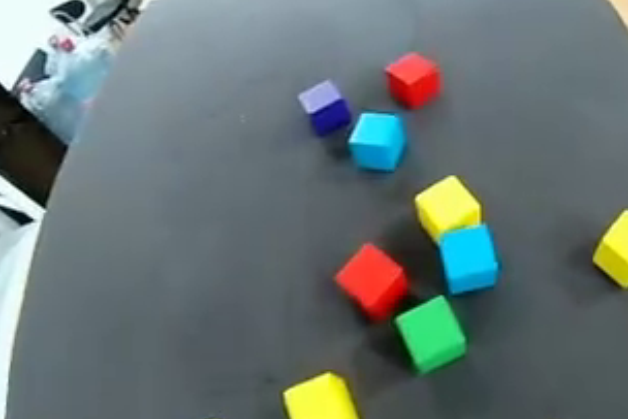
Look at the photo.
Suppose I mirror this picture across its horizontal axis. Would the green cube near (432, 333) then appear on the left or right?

Right.

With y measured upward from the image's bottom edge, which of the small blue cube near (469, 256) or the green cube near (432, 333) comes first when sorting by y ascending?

The green cube.

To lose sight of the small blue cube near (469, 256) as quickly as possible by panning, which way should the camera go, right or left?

Left.

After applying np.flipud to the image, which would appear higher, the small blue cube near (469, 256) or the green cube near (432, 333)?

The green cube.

